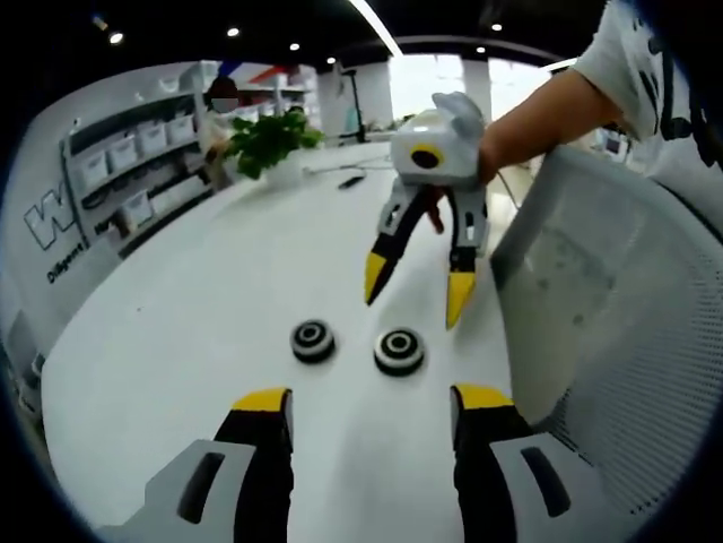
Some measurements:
the spot at pixel <473, 210> camera distance (inches): 7.6
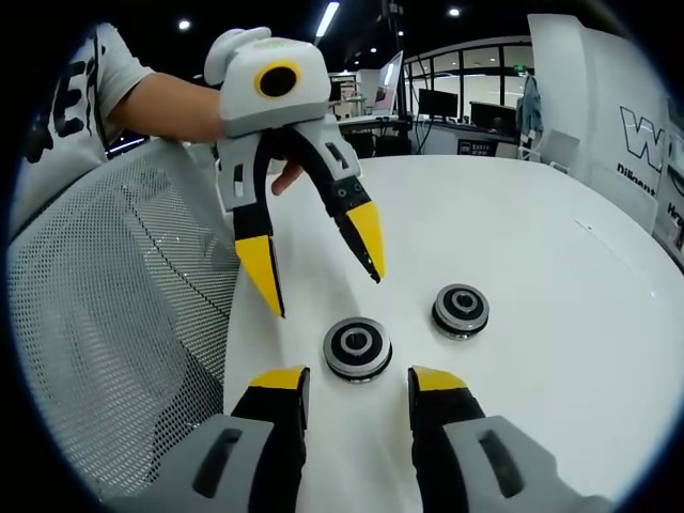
the spot at pixel <418, 74> camera distance (inches): 131.2
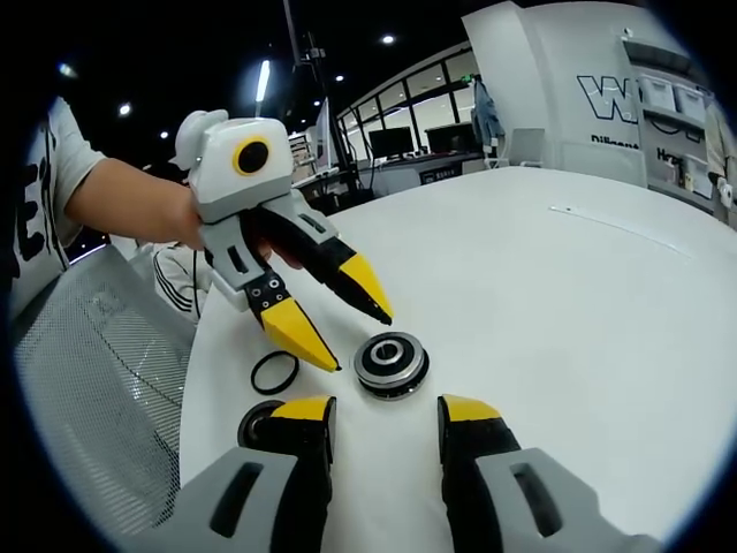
the spot at pixel <350, 134> camera distance (inches): 181.7
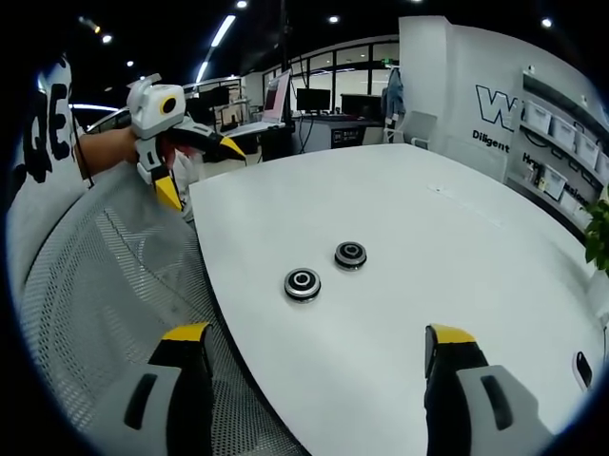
the spot at pixel <391, 117> camera distance (inches): 81.9
